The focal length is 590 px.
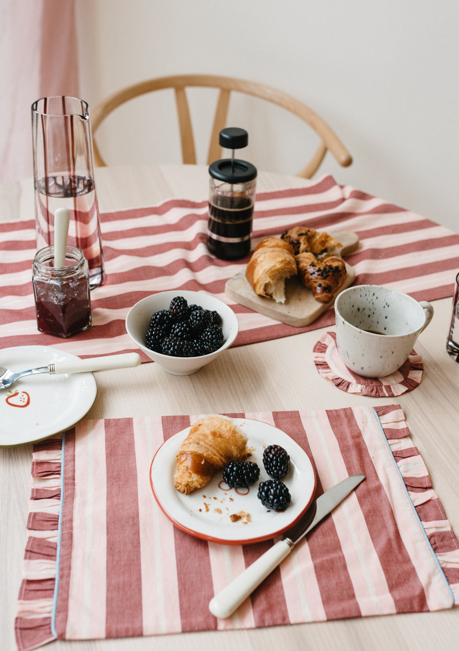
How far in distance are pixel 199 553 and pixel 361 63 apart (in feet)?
5.88

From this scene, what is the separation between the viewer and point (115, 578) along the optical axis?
643mm

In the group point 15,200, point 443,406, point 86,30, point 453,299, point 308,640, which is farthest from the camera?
point 86,30

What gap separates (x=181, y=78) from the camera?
1840mm

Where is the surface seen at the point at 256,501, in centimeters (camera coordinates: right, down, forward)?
(3, 22, 72)

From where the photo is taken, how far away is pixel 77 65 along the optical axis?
2.21m

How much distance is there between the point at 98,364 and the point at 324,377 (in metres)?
0.36

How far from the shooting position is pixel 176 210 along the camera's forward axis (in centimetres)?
140

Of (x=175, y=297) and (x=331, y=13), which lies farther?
(x=331, y=13)

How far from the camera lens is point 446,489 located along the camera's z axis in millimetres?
776

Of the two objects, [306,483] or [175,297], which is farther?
[175,297]

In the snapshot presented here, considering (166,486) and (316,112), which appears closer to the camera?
(166,486)

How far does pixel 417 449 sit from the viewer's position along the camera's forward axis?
2.71 feet

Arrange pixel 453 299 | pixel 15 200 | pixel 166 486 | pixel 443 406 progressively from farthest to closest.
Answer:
pixel 15 200 > pixel 453 299 > pixel 443 406 > pixel 166 486

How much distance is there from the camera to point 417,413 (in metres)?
0.90

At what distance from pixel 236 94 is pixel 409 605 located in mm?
2028

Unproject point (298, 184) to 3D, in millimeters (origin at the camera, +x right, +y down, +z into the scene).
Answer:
(183, -374, 1554)

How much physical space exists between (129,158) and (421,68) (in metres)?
1.29

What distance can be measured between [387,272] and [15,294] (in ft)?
2.47

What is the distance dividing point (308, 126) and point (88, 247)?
1.34 meters

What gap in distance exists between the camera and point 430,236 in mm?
1371

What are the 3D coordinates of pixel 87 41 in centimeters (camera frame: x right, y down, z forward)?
(-55, -111, 232)

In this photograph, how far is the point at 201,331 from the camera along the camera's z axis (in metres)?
0.95
